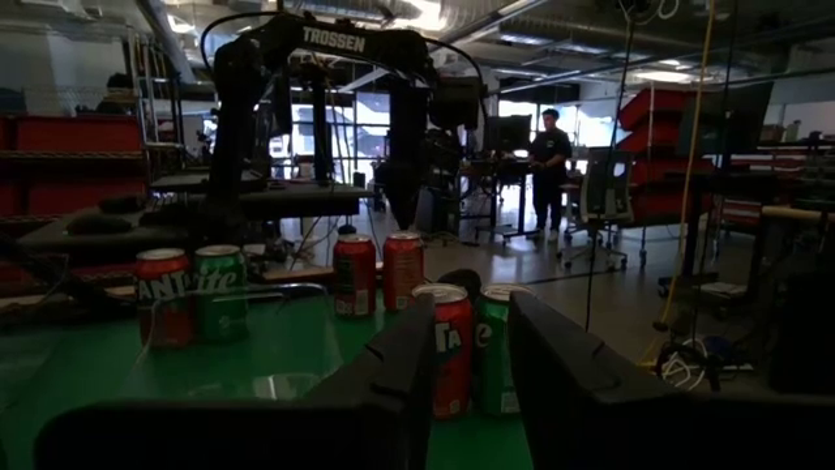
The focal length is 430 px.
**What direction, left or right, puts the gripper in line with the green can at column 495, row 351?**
right

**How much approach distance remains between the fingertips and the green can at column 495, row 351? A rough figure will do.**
24 centimeters

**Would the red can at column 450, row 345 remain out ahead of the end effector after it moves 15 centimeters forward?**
yes

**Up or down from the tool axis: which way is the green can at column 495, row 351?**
down

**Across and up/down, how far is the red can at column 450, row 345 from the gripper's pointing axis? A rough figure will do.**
2 centimeters to the right; 18 centimeters down

